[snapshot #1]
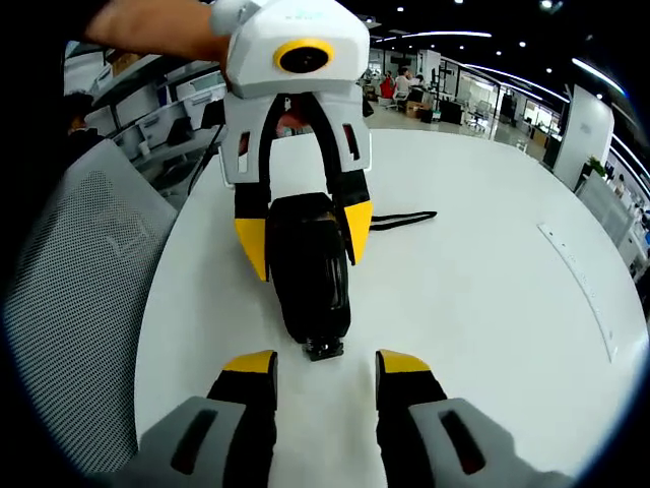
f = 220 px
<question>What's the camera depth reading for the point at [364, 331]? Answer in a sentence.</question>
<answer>The photo places the point at [364, 331] at a depth of 15.2 cm.</answer>
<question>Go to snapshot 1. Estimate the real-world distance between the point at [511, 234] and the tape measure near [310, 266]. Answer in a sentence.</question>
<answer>The point at [511, 234] and the tape measure near [310, 266] are 28.6 cm apart.</answer>
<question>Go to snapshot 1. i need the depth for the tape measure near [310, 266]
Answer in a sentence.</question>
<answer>Along the camera's viewing axis, the tape measure near [310, 266] is 11.0 cm out.</answer>
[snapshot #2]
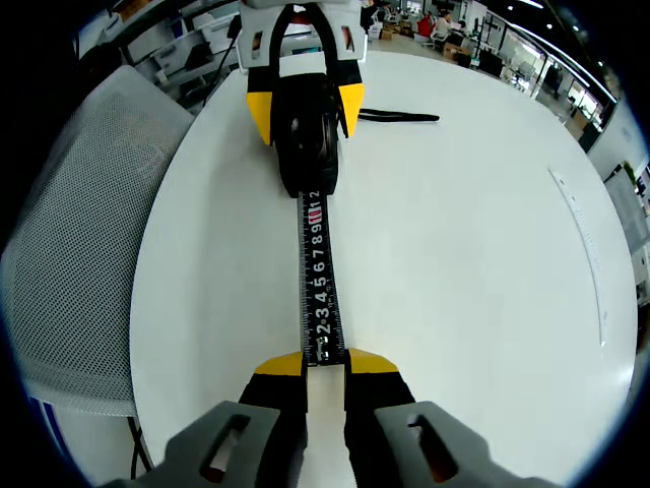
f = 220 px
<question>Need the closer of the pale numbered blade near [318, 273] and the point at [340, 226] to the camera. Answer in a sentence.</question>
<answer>Looking at the pale numbered blade near [318, 273] and the point at [340, 226], the camera sits closer to the pale numbered blade near [318, 273].</answer>
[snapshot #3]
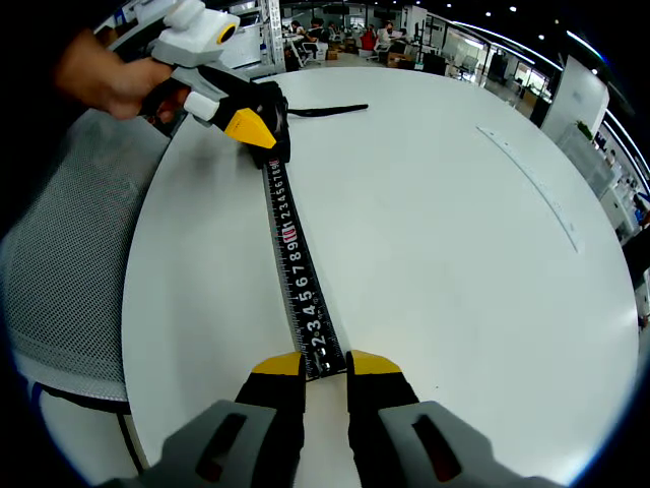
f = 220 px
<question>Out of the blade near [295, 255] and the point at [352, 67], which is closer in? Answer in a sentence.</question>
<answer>Looking at the blade near [295, 255] and the point at [352, 67], the camera sits closer to the blade near [295, 255].</answer>
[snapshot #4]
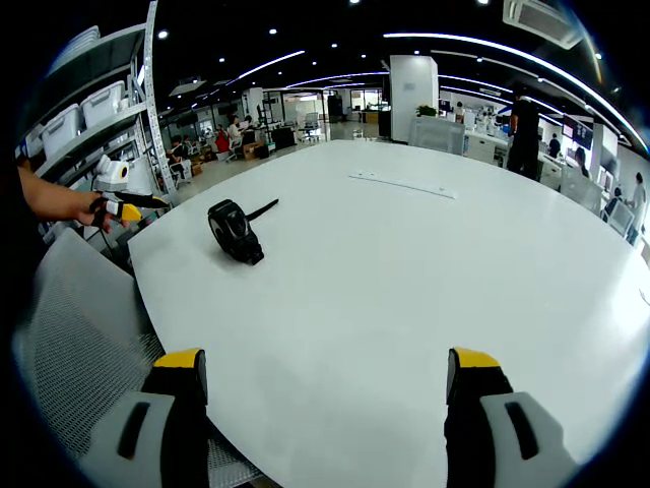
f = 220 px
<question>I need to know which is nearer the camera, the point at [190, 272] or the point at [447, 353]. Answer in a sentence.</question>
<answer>Looking at the point at [190, 272] and the point at [447, 353], what sits nearer the lens is the point at [447, 353].</answer>
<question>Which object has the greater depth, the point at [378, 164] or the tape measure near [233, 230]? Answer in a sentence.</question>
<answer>When the point at [378, 164] and the tape measure near [233, 230] are compared by camera distance, the farther is the point at [378, 164].</answer>
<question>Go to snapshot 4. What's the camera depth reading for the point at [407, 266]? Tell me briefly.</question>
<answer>The point at [407, 266] is at a depth of 27.9 cm.</answer>
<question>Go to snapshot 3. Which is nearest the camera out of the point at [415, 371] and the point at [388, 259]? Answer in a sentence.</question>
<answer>Between the point at [415, 371] and the point at [388, 259], the one more in the foreground is the point at [415, 371].</answer>
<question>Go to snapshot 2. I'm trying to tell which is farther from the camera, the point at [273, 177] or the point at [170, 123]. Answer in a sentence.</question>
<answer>Comparing the point at [170, 123] and the point at [273, 177], the more distant object is the point at [170, 123].</answer>
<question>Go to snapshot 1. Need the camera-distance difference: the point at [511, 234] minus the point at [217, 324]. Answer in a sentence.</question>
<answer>From the camera, the point at [511, 234] is more distant than the point at [217, 324] by 6.0 cm.</answer>
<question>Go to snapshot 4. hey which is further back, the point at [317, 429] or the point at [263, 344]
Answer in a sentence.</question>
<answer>Between the point at [317, 429] and the point at [263, 344], the more distant from the lens is the point at [263, 344].</answer>
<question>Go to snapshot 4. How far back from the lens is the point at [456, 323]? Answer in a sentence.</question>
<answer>Relative to the camera, the point at [456, 323] sits at a depth of 19.9 cm.</answer>
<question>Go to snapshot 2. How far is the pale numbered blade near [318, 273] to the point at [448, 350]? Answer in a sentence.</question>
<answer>Going straight from the pale numbered blade near [318, 273] to the point at [448, 350] covers 10.5 cm.</answer>
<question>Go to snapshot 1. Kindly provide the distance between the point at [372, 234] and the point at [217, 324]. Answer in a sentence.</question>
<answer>From the point at [372, 234] to the point at [217, 324] it is 17.6 cm.</answer>
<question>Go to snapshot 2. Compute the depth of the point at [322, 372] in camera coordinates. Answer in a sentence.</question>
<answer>The point at [322, 372] lies at roughly 12.0 cm from the camera.</answer>
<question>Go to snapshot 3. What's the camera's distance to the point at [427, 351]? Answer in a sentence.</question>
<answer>The distance between the lens and the point at [427, 351] is 12.2 cm.</answer>
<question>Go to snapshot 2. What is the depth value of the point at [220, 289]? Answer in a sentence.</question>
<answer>The camera is separated from the point at [220, 289] by 14.5 cm.</answer>
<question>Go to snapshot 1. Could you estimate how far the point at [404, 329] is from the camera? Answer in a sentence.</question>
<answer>Relative to the camera, the point at [404, 329] sits at a depth of 15.0 cm.</answer>
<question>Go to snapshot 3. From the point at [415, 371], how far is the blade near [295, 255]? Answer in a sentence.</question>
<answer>In the real scene, the point at [415, 371] and the blade near [295, 255] are separated by 11.3 cm, point to point.</answer>
